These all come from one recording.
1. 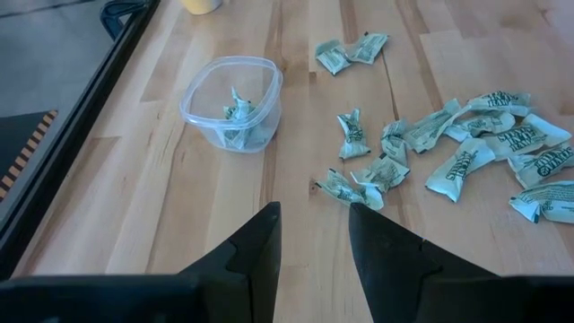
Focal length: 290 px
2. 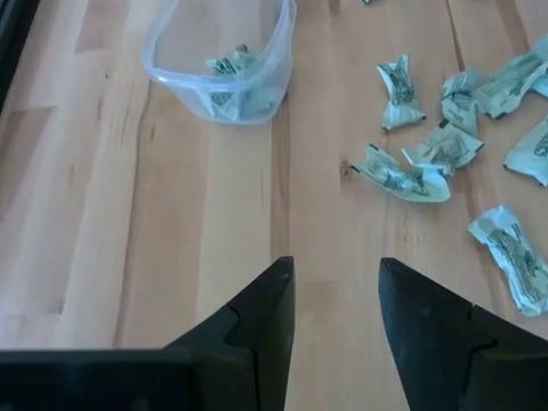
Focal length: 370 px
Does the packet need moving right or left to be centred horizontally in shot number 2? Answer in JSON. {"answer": "left"}
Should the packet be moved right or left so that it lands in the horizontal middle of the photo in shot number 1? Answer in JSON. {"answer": "left"}
